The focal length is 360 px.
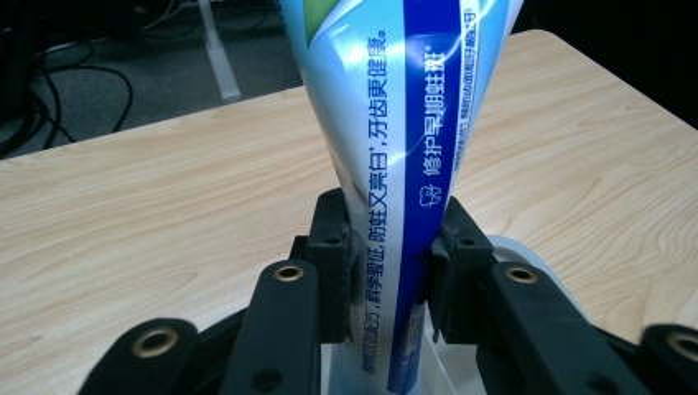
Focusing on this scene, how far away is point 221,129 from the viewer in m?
0.346

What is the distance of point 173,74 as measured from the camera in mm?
1386

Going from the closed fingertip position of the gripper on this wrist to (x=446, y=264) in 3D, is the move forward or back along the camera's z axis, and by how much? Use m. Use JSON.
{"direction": "back", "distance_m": 0.035}

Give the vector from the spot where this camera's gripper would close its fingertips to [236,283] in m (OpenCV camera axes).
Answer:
(-0.091, 0.054, 0.143)

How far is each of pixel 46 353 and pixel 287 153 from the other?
22.0 cm

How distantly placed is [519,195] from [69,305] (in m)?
0.359

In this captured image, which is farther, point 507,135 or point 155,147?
point 507,135

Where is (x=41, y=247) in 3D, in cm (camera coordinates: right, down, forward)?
(-22.8, 3.7, 26.2)

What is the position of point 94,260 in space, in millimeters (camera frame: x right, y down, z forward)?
(-186, 46, 259)

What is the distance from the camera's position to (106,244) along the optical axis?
0.877 feet

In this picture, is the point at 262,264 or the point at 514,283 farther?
the point at 262,264

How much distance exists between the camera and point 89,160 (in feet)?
1.029

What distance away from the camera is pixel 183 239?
27.4 centimetres

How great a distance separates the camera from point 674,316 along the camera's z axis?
26.1cm

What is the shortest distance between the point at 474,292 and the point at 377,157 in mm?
37

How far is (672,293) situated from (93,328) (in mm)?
417

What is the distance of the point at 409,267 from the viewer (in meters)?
0.085

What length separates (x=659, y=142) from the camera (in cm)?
37.3

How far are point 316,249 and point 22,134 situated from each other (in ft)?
5.018

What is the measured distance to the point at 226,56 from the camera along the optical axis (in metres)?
1.428

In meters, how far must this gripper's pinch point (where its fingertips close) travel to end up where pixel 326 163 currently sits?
0.221

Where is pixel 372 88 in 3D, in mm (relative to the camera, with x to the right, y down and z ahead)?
(5, -22, 72)

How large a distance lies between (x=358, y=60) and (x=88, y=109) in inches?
59.98

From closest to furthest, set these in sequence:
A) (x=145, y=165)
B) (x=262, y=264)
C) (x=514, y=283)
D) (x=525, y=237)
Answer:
(x=514, y=283) < (x=262, y=264) < (x=525, y=237) < (x=145, y=165)

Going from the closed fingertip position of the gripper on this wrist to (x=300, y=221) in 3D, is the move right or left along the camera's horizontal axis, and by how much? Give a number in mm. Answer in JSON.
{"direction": "left", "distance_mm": 49}

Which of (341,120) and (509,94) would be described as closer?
(341,120)

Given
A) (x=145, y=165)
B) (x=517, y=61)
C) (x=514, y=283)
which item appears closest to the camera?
(x=514, y=283)
